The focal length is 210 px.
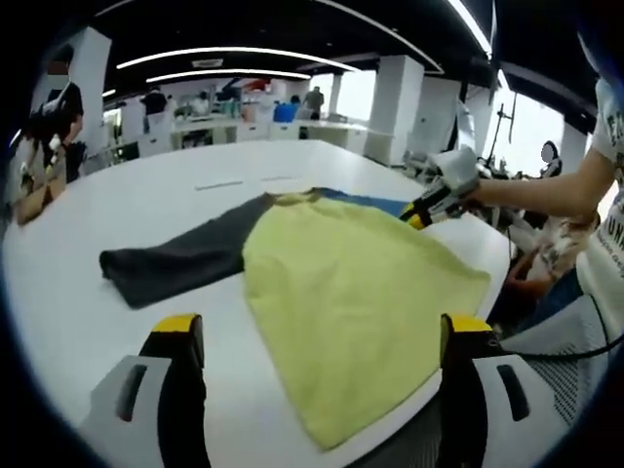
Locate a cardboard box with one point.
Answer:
[39, 190]

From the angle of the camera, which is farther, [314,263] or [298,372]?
[314,263]

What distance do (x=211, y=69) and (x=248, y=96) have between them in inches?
58.47

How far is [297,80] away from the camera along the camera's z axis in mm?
5192

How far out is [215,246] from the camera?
11.22 inches

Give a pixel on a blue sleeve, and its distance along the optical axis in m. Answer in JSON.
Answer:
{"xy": [375, 203], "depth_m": 0.489}

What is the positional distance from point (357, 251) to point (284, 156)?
22.80 inches

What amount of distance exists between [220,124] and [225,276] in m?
2.468

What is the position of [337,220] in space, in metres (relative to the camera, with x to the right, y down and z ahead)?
(0.034, -0.021, 0.407)

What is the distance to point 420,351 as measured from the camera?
7.23 inches

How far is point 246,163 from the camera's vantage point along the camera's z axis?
656 millimetres

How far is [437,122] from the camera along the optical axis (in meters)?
3.374

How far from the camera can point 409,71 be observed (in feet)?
9.356

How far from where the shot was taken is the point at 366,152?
12.858 ft

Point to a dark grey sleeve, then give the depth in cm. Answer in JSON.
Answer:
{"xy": [175, 258], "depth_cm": 24.0}

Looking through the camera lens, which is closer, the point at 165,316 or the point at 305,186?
the point at 165,316

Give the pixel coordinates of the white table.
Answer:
(88, 224)

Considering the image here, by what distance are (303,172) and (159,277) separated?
50.9 cm

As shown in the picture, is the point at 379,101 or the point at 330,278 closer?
the point at 330,278

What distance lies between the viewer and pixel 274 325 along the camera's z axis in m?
0.205

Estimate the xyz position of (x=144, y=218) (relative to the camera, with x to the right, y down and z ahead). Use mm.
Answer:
(-367, -26, 316)
